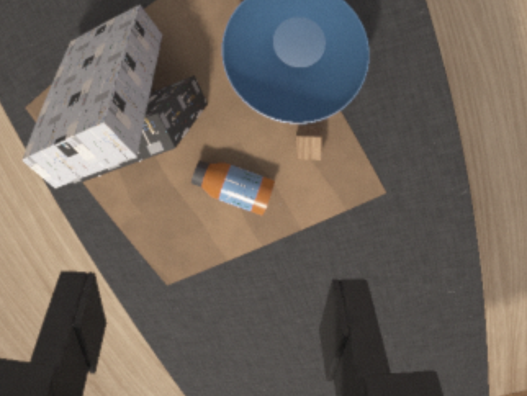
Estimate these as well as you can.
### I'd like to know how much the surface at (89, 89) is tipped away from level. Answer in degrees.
65

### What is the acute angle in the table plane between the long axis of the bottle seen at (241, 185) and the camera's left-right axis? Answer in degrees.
18

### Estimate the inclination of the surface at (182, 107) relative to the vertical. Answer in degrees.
0

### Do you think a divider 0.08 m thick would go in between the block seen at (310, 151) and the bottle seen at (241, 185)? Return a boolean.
False

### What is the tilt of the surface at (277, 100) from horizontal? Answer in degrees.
57

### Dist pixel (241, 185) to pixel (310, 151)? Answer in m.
0.09

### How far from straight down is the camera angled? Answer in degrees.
32

